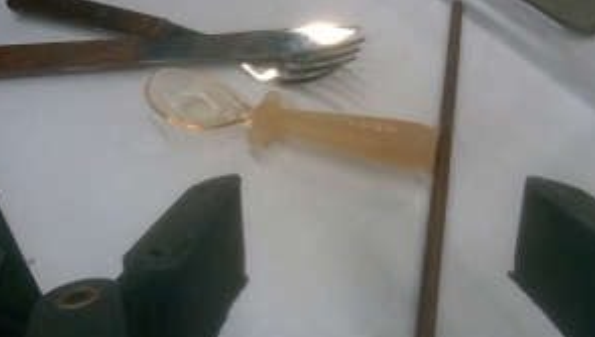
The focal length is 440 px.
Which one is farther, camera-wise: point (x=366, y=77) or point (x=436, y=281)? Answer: Point (x=366, y=77).
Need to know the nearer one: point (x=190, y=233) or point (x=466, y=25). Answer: Point (x=190, y=233).
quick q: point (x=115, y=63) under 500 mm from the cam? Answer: Yes.
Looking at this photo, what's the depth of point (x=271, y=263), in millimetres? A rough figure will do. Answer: 173 mm.
